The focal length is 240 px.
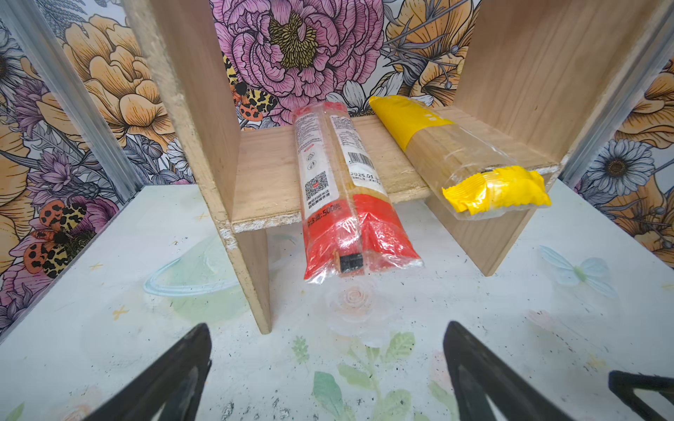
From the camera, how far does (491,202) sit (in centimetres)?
19.5

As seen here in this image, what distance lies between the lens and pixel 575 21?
244 millimetres

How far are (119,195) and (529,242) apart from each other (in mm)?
989

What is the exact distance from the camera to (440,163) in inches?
9.36

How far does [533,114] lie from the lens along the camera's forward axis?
0.298 m

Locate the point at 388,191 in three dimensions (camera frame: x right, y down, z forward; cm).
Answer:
(6.3, -1.2, 24.9)

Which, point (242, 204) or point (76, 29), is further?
point (76, 29)

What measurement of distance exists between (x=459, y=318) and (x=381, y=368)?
0.145 metres

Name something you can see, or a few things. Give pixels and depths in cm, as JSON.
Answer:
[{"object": "yellow pack", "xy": [470, 160], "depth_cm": 21.7}, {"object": "red pack", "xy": [350, 204], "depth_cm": 17.4}, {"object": "table", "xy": [110, 255], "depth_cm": 46.7}]

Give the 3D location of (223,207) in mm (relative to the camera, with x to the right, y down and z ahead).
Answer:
(-92, 4, 206)

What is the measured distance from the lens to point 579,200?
559 millimetres

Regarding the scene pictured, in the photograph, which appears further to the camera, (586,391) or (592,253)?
(592,253)

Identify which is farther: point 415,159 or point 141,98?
point 141,98

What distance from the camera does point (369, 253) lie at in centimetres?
16.6

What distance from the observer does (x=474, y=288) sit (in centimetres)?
39.9

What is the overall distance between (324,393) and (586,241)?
0.563 meters

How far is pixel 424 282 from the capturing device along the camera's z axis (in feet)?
1.345

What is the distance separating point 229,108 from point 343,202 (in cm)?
21.2
